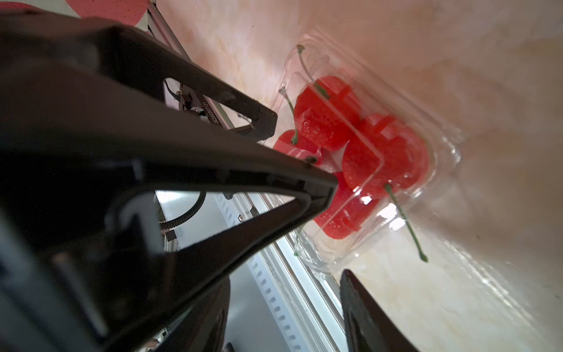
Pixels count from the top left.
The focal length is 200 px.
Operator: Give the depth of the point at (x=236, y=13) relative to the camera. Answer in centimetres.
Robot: 19.5 cm.
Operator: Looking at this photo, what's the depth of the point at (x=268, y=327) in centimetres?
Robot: 26.9 cm.
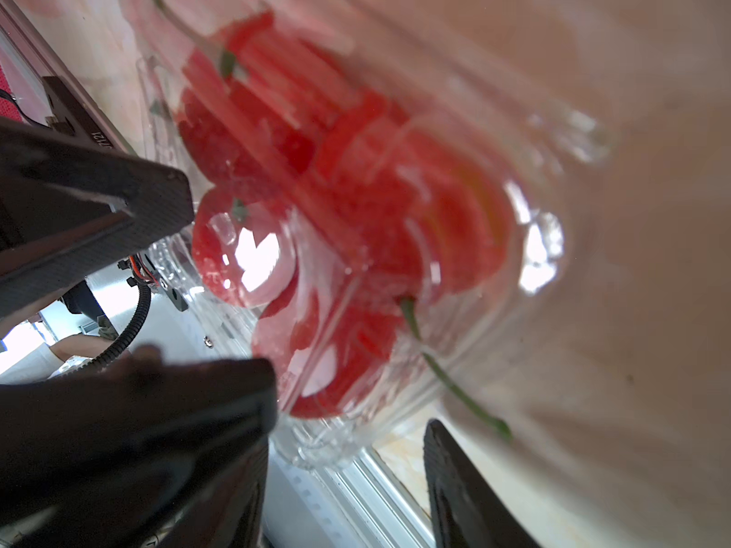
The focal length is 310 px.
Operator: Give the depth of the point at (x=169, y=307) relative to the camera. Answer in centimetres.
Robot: 25.2 cm.
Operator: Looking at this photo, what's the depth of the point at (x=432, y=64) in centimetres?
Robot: 6.3 cm.
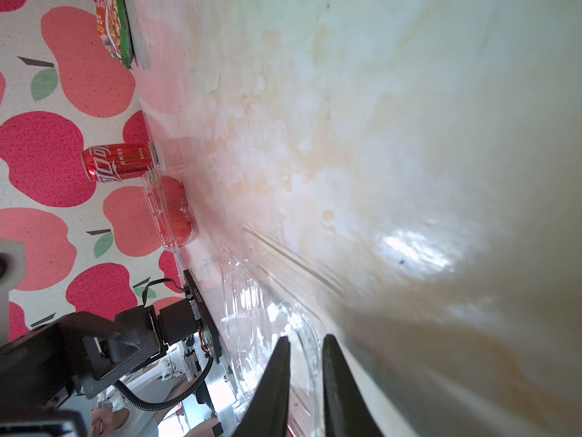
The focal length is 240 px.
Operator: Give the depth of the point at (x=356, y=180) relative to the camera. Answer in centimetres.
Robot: 7.3 cm.
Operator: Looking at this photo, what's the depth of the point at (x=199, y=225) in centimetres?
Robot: 29.0 cm.
